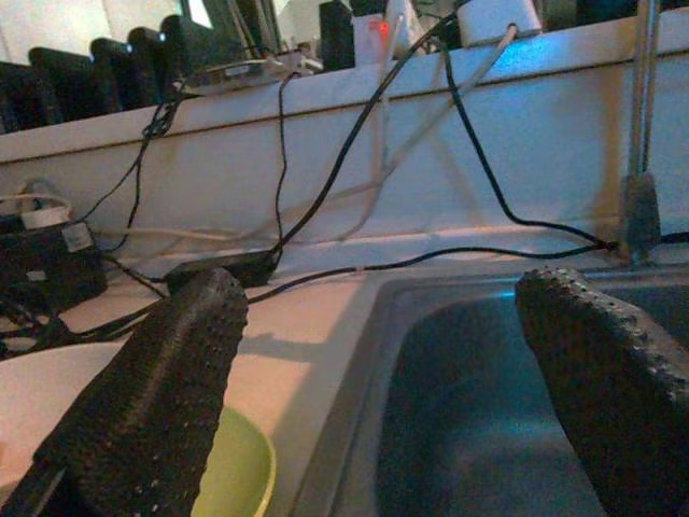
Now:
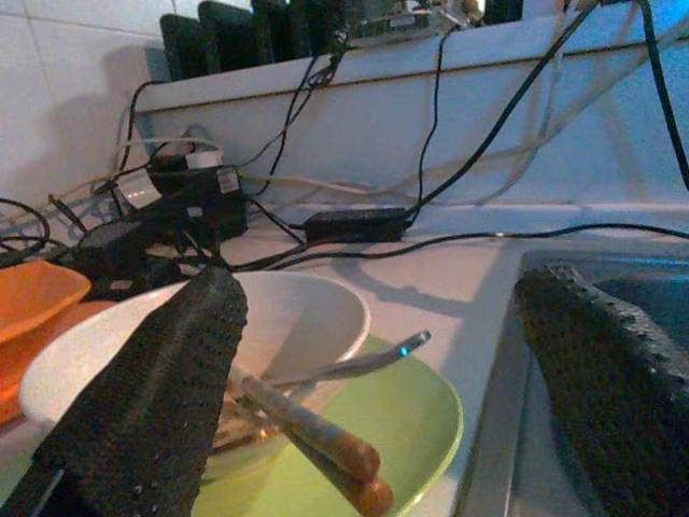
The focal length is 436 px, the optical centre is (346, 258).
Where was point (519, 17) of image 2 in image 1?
[353, 65]
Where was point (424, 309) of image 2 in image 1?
[276, 357]
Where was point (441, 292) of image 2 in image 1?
[297, 336]
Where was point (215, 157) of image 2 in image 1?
[60, 214]
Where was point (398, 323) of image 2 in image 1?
[247, 376]
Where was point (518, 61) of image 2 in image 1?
[353, 105]
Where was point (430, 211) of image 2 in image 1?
[295, 251]
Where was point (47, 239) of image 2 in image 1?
out of view
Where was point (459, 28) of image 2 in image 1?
[298, 75]
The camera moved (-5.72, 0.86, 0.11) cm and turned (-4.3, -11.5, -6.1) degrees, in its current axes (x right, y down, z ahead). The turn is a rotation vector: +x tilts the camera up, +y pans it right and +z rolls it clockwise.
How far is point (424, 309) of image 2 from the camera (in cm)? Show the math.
Match in image 1: (276, 357)
Lens distortion: small
With the camera's turn undone = (276, 357) rotated by (4.3, 11.5, 6.1) degrees = (356, 319)
Disparity in x = 356 - 424 = -68 px
Pixels from centre = 356 - 346 = 10 px
Depth = (focal length * move right - pixels from centre * move ahead) / disparity = (436 * (-5.72) - 10 * 0.11) / (-68) = (-2493.92 - 1.1) / (-68) = -2495.02 / (-68) = 36.7 cm
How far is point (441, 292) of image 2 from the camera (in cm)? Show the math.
Match in image 1: (297, 336)
Lens distortion: small
With the camera's turn undone = (297, 336) rotated by (4.3, 11.5, 6.1) degrees = (379, 301)
Disparity in x = 379 - 441 = -62 px
Pixels from centre = 379 - 346 = 33 px
Depth = (focal length * move right - pixels from centre * move ahead) / disparity = (436 * (-5.72) - 33 * 0.11) / (-62) = (-2493.92 - 3.63) / (-62) = -2497.55 / (-62) = 40.3 cm
